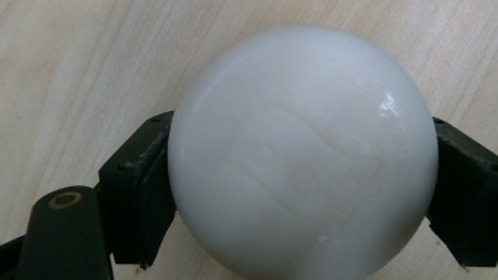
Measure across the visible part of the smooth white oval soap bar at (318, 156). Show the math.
Real size ≈ 6.4 cm
Endpoints: (168, 156), (437, 156)
Apparent size = 437 - 168 = 269 px
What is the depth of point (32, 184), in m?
0.13
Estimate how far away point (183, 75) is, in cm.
12.9
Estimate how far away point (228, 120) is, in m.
0.07
